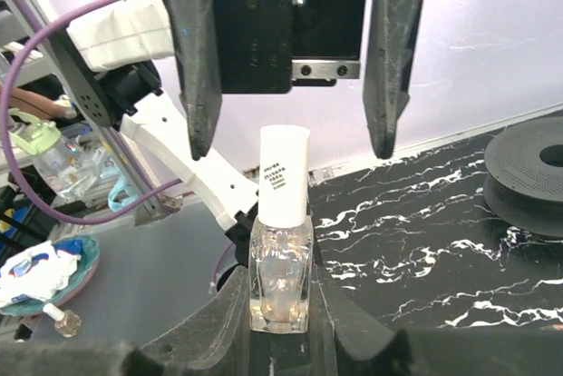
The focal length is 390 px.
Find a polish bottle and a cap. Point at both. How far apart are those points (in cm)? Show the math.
Polish bottle: at (281, 233), depth ≈ 12.5 cm
Cap: at (284, 147), depth ≈ 11.8 cm
Difference in the image plane ≈ 2.6 cm
Depth difference = 12.5 − 11.8 = 0.7 cm
Distance = √(difference in the image plane² + depth difference²) = √(2.6² + 0.7²) = 2.7 cm
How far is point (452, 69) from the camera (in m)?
0.763
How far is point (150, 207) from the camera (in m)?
0.865
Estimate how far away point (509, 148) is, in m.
0.590
